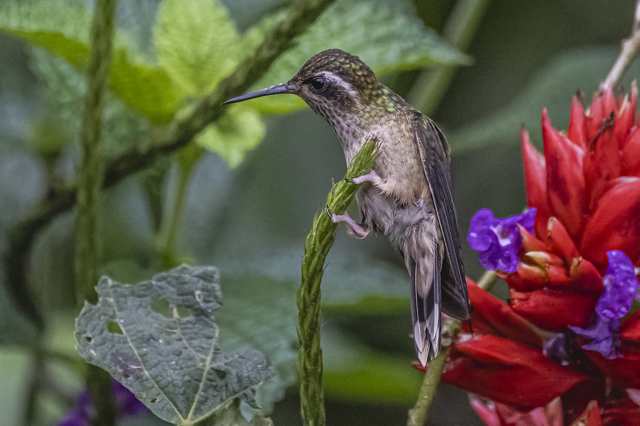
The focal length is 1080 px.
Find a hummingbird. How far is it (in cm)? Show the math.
Location: (393, 182)
Opposite edges: (329, 51), (457, 317)
Apparent size = sqrt((457 - 329)**2 + (317 - 51)**2) = 295 px
Physical size ~ 7.2 cm
Distance = focal length * physical size / apparent size = 1080 * 7.2 / 295 = 26.4 cm
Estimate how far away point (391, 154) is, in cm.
26.4
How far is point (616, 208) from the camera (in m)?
0.228
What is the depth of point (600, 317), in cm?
22.7
